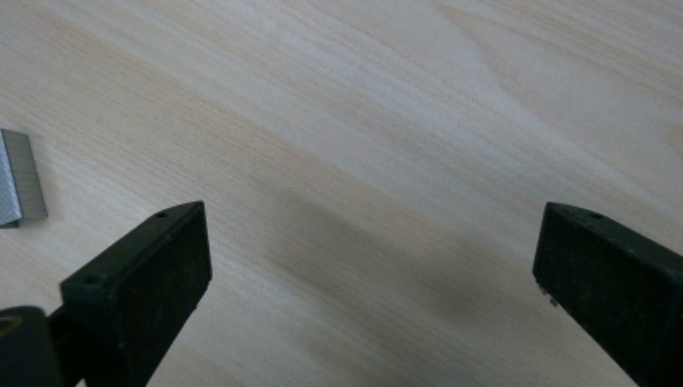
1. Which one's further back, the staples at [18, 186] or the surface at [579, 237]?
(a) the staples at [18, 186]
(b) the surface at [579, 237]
a
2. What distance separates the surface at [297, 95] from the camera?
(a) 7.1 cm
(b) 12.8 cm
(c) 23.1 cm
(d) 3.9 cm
b
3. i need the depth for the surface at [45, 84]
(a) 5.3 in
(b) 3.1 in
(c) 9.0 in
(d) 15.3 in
a
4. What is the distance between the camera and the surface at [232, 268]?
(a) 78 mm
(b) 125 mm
b
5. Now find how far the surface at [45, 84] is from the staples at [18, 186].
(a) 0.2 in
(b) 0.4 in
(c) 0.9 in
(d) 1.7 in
d
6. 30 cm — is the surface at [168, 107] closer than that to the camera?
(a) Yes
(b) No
a
